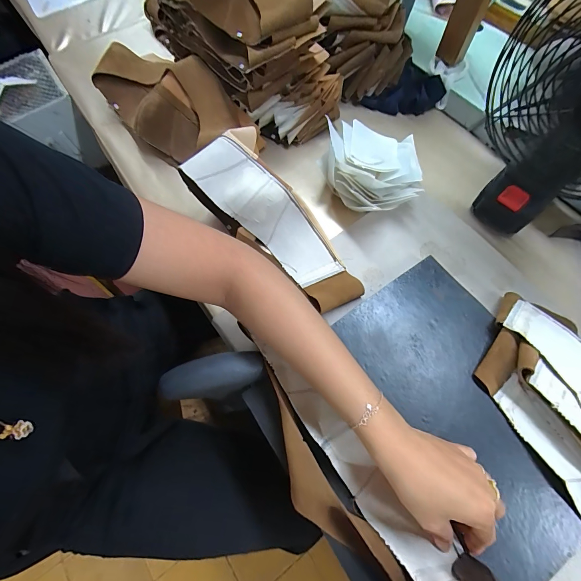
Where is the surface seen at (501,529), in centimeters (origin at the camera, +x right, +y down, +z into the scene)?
(20.3, 23.0, 29.3)

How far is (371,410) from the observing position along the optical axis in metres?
0.25

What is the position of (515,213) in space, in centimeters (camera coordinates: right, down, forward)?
(31.0, -10.7, 42.0)

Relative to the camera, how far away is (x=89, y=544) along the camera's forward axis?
436 mm

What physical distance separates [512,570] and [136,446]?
47.0cm

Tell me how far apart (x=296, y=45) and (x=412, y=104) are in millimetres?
237

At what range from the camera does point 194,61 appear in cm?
49.5

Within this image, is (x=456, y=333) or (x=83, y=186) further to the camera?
(x=456, y=333)

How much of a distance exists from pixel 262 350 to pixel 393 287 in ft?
0.61

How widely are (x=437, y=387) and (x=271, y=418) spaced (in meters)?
0.19

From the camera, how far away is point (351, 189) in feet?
1.41

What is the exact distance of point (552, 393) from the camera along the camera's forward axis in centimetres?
30.4

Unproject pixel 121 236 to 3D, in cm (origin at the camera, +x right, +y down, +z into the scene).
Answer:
(-12.2, -3.9, 22.0)

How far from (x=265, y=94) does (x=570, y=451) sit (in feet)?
1.90

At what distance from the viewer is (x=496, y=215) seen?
440 millimetres

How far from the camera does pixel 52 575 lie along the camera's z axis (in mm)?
881

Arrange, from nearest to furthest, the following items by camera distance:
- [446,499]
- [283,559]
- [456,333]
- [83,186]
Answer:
[83,186]
[446,499]
[456,333]
[283,559]

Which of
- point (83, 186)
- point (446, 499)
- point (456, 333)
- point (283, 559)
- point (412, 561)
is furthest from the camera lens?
point (283, 559)

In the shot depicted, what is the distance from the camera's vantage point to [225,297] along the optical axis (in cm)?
29.3

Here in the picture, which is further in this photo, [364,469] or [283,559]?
[283,559]

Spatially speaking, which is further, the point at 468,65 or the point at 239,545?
the point at 468,65

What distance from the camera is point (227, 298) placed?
0.29 metres

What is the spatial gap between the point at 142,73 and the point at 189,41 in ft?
0.34
